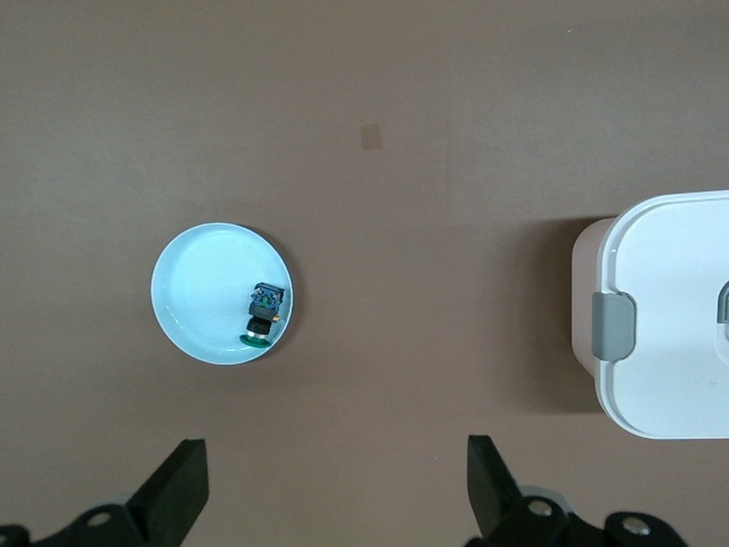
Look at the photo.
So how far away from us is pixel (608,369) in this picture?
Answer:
41.8 centimeters
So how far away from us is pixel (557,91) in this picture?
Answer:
53.3 centimeters
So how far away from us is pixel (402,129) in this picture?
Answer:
54.7 centimeters
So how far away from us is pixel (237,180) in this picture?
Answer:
56.5 centimeters
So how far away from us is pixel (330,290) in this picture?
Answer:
57.8 centimeters
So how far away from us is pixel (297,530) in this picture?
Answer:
62.5 centimeters
